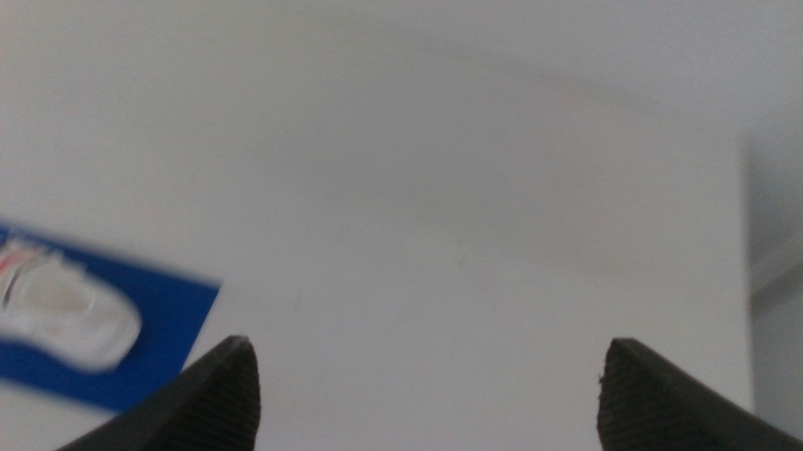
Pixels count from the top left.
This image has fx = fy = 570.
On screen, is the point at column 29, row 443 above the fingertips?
no
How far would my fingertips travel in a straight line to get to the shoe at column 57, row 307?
around 34.1 cm
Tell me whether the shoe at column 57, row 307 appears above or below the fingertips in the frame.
above
